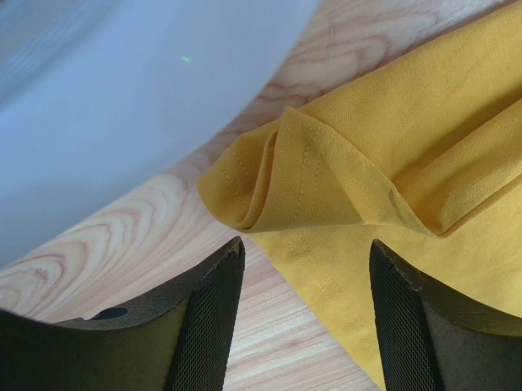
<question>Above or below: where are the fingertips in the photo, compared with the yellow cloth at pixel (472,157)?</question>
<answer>below</answer>
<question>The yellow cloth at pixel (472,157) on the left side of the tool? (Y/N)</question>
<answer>N</answer>
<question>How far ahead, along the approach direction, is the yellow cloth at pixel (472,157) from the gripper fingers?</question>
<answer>1.9 cm</answer>
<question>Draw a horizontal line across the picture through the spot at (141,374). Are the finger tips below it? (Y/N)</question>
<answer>N</answer>
